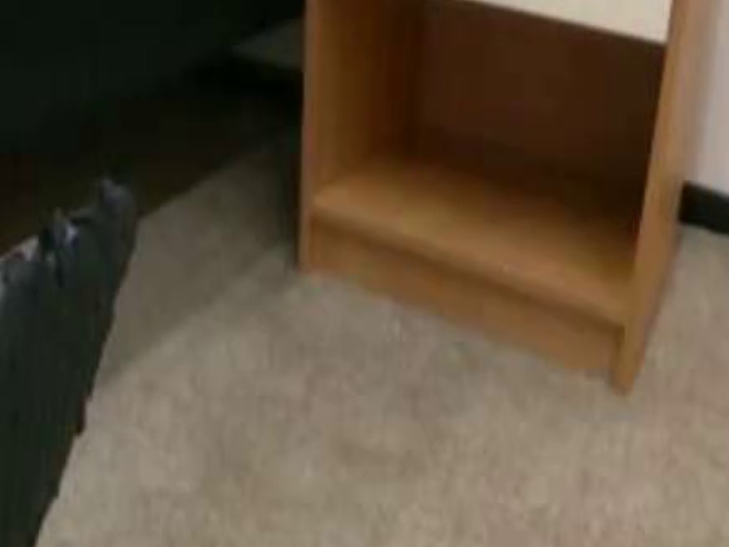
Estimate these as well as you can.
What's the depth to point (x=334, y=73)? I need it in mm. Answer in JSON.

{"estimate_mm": 922}

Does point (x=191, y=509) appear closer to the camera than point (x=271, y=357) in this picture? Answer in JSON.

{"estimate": true}

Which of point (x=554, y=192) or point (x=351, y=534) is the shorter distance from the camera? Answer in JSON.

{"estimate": "point (x=351, y=534)"}

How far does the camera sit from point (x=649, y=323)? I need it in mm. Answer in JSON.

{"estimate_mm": 870}

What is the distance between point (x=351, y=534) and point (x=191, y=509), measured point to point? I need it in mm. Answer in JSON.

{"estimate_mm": 130}

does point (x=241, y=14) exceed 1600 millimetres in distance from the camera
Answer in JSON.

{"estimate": false}

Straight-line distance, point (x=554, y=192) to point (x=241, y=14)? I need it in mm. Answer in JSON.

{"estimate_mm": 405}

